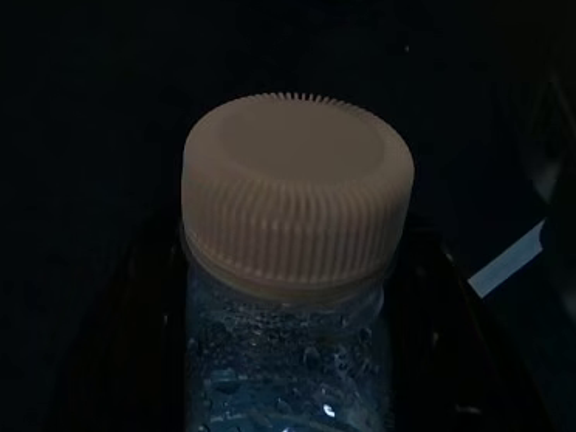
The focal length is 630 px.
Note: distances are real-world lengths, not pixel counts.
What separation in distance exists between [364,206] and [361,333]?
0.018 m

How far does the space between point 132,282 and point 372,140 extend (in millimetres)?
34

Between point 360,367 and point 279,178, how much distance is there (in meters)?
0.026

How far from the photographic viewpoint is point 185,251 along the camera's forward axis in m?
0.080

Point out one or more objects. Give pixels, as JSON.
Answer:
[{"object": "clear water bottle", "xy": [293, 312]}]

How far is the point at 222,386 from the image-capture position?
0.255 ft

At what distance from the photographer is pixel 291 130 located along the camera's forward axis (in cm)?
7.9

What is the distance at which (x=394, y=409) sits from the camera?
0.268 feet

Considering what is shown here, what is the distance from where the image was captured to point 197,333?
7.8cm

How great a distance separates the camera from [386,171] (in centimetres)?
7.4

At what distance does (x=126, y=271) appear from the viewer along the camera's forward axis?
0.077 metres

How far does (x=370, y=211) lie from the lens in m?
0.071

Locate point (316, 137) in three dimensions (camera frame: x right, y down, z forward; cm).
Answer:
(0.3, -1.0, 7.8)

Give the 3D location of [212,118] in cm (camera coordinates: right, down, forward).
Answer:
(-1.0, -1.3, 8.0)
